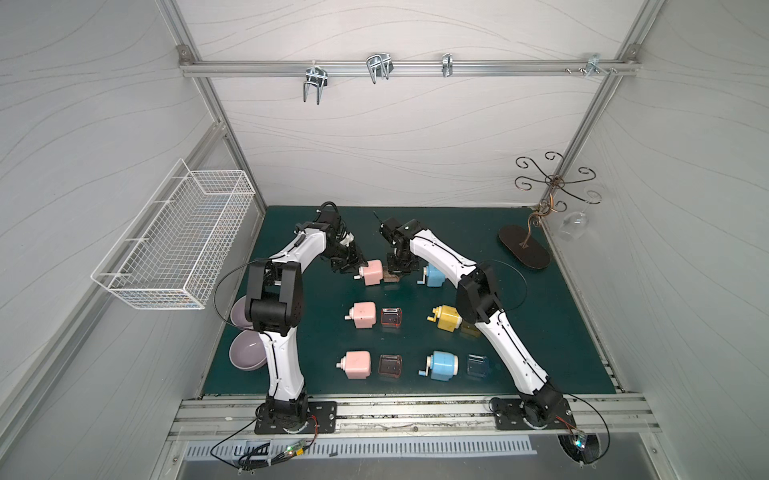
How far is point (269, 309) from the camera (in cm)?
54.3
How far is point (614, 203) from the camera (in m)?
0.88
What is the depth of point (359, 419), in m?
0.76
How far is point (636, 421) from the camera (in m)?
0.75
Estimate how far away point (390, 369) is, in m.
0.83
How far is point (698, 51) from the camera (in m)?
0.64
